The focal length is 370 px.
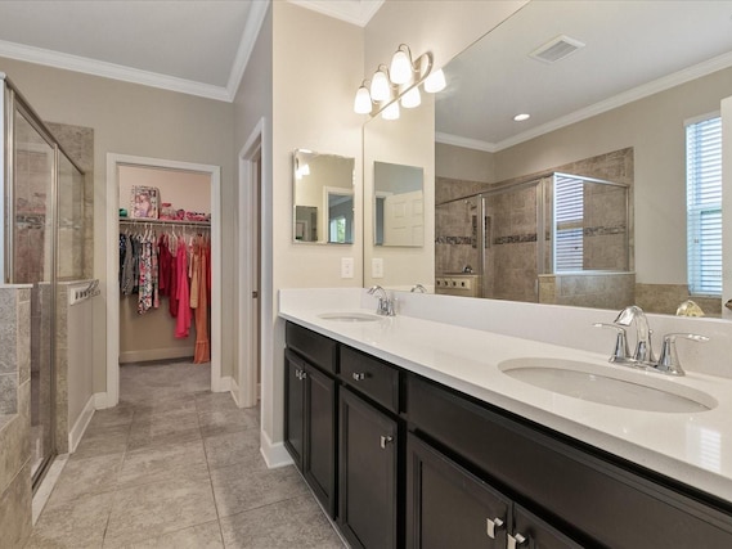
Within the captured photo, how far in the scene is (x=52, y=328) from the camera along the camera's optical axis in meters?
2.08

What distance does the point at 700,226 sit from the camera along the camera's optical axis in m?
0.96

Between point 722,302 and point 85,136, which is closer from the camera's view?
point 722,302

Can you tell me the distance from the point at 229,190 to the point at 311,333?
217 cm

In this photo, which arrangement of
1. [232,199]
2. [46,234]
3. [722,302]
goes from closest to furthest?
1. [722,302]
2. [46,234]
3. [232,199]

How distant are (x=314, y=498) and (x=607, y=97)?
2.04 meters

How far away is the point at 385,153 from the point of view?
2.24 m

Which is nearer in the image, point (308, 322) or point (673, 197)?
point (673, 197)

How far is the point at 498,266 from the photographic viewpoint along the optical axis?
1514 millimetres

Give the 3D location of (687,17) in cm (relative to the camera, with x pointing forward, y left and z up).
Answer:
(99, -83, 66)

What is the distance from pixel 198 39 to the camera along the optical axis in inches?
104

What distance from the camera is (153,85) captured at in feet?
10.1

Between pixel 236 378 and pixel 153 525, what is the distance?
5.47ft

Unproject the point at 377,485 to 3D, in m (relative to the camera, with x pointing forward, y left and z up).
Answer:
(1.19, -0.04, -0.68)

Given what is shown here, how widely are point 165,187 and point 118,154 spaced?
1.70 m

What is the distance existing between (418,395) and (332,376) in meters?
0.58

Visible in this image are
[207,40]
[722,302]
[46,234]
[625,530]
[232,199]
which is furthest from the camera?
[232,199]

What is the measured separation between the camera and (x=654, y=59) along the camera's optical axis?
104cm

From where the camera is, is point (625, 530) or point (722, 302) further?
point (722, 302)

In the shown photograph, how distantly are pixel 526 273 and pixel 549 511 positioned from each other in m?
0.88

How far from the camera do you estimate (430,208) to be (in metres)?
1.94

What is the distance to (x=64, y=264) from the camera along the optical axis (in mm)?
2424

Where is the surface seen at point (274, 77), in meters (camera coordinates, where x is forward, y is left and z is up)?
(2.10, 0.53, 1.14)
